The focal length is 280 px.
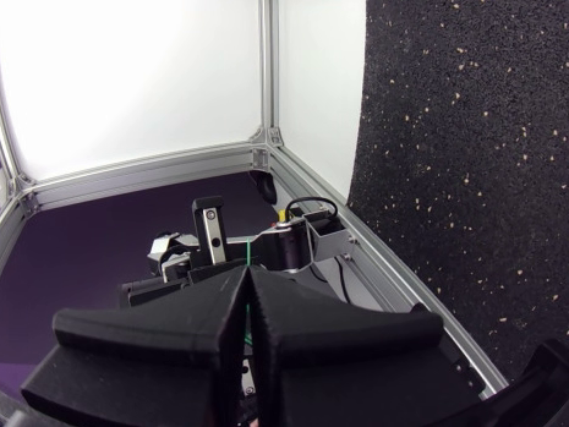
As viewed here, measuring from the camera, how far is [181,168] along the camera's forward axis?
690 millimetres

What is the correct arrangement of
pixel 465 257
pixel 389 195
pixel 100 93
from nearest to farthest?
pixel 465 257
pixel 389 195
pixel 100 93

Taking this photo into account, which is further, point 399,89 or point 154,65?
point 154,65

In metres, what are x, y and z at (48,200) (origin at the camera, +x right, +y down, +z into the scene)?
(-0.640, -0.027, 0.558)

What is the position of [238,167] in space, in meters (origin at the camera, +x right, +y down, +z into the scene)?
(-0.127, -0.128, 0.751)

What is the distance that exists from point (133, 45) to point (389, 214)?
0.656 metres

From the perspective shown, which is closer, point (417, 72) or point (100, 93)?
point (417, 72)

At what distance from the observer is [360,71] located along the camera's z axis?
38.2cm

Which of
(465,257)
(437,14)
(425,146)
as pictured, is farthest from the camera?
(425,146)

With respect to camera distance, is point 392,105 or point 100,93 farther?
point 100,93

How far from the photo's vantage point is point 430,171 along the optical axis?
0.304 m

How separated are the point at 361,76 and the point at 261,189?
1.770ft

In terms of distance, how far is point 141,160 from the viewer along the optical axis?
649 millimetres

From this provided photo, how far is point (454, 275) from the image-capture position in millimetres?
292

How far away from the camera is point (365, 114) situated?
38.9cm

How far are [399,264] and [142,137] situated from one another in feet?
2.147

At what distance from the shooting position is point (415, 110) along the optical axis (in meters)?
0.300

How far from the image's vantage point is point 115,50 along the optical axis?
488 millimetres

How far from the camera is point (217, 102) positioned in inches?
26.42

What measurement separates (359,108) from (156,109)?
49.7 cm

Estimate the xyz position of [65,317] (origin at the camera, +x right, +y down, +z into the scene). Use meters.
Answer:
(-0.035, 0.018, 0.033)

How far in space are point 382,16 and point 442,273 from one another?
1.124ft

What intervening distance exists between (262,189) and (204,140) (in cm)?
24.2
